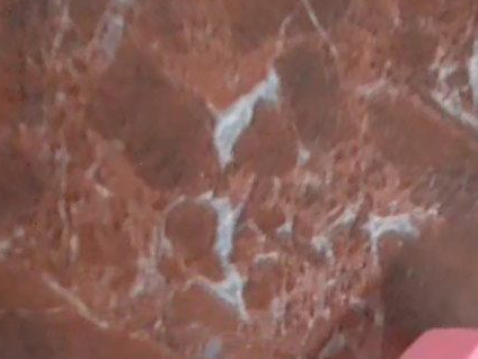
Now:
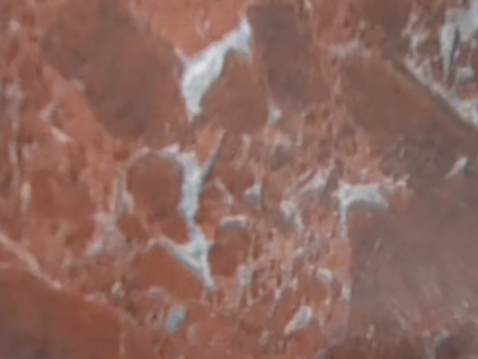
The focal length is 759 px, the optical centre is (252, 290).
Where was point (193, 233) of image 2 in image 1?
[228, 271]
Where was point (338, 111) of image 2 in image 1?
[367, 147]
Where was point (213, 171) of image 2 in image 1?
[246, 213]
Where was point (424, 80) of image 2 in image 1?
[453, 111]
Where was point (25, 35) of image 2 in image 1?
[70, 104]
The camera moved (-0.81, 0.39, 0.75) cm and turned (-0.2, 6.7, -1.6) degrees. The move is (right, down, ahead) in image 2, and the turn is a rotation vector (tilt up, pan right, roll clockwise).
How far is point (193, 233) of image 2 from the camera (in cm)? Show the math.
In image 1: (228, 271)
Lens distortion: small
Without the rotation = (228, 271) rotated by (0.2, -6.7, 1.6) degrees = (139, 266)
Parallax in x = 139 - 193 = -54 px
Pixels from centre = 139 - 252 = -113 px
Depth = (focal length * move right - pixels from centre * move ahead) / parallax = (759 * (-0.81) - (-113) * 0.75) / (-54) = (-614.79 - (-84.75)) / (-54) = -530.04 / (-54) = 9.8 cm
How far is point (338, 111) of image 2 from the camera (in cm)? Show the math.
In image 1: (367, 147)
Lens distortion: small, but non-square pixels can throw off triangulation
Depth by eye ~ 11.0 cm
